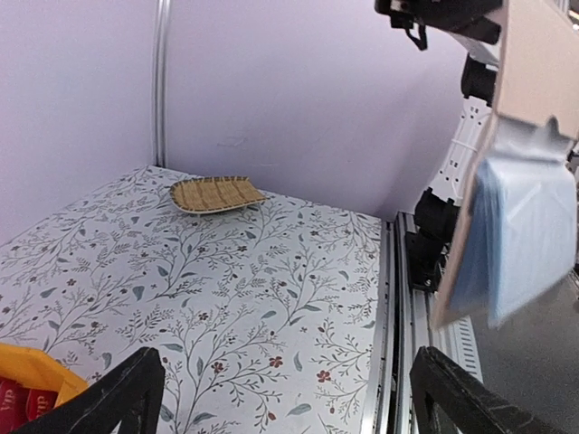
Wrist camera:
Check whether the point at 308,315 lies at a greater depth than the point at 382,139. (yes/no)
no
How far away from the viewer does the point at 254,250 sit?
I'd say 22.2 inches.
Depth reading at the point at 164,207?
I'd estimate 26.1 inches.
